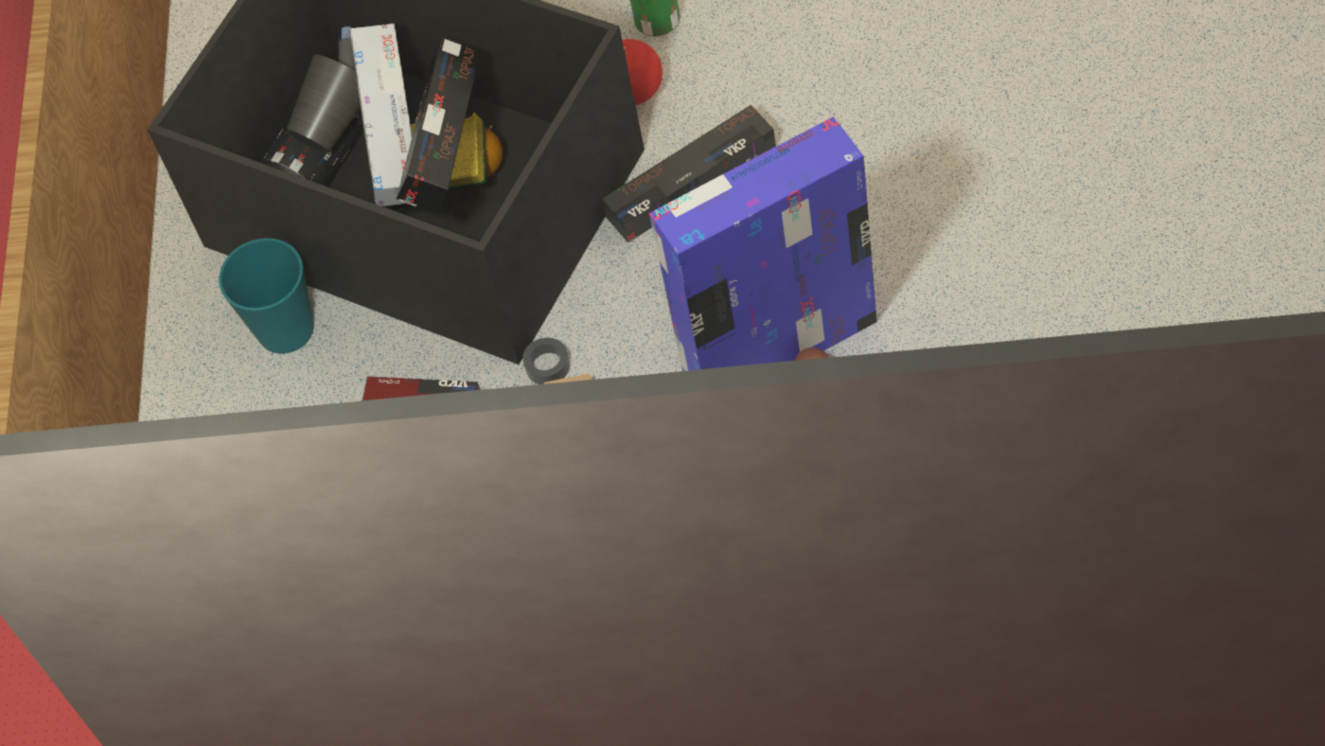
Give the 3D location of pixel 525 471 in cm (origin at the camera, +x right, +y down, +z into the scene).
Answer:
(-11.2, 8.1, 209.0)

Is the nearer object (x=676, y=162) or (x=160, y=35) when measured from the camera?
(x=676, y=162)

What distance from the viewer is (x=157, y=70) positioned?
3255 millimetres

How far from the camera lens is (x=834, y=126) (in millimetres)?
2448

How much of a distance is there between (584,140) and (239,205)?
0.37 m

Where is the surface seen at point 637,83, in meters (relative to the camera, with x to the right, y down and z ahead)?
(-0.028, -0.318, 2.815)

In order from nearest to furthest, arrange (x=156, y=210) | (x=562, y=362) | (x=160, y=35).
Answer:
(x=562, y=362) < (x=156, y=210) < (x=160, y=35)

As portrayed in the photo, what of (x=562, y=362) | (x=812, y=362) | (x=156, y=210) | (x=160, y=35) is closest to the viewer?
(x=812, y=362)

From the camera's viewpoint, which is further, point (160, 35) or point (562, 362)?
point (160, 35)

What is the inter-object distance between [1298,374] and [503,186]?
3.547 ft

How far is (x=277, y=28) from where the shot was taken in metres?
2.80

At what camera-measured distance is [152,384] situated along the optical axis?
2.75 m

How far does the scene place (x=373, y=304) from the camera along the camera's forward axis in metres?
2.75

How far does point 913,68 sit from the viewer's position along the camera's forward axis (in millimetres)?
2847

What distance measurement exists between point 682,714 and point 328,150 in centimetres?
73.2

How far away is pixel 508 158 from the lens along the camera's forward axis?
2844mm

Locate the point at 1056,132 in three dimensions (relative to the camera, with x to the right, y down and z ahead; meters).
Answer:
(0.428, -0.262, 2.782)

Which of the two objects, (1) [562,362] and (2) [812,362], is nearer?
(2) [812,362]

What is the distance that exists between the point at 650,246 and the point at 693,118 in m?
0.17

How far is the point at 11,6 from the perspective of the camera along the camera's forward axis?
4.11m

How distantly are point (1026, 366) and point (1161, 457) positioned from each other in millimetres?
202

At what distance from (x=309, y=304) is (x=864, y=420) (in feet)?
2.86

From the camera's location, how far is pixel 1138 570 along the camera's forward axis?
229.1 centimetres
